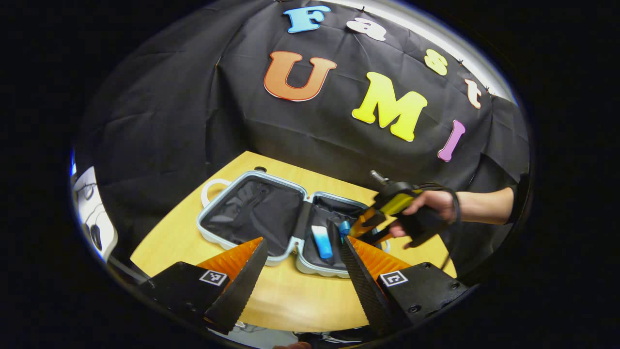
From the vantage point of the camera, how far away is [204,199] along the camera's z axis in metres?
0.312

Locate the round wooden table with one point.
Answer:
[290,295]

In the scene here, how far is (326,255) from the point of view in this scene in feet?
1.057

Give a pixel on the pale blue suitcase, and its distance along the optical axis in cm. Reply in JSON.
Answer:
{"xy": [253, 210], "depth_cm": 36.2}

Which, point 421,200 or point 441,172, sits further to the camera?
point 441,172

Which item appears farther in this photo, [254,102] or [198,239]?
[254,102]

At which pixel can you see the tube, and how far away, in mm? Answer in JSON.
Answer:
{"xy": [322, 241], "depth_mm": 356}

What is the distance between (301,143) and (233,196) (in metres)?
0.421

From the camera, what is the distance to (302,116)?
0.621 m

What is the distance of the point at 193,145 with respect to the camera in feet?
1.845

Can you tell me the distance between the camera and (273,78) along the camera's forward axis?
53.6 cm

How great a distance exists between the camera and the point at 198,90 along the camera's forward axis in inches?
17.63

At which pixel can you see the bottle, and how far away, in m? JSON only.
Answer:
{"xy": [344, 228], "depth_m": 0.423}

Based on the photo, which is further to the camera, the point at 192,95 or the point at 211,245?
the point at 192,95

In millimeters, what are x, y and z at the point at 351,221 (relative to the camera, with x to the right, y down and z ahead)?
(144, 174, 486)

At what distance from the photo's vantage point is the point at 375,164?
0.699 metres

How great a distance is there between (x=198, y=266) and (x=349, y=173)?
0.733 m

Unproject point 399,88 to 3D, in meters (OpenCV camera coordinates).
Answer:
(0.403, -0.447, 0.491)

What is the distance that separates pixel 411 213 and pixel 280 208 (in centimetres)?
31.8

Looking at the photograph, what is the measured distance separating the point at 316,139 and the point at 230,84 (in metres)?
0.513

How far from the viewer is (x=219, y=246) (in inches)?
10.51
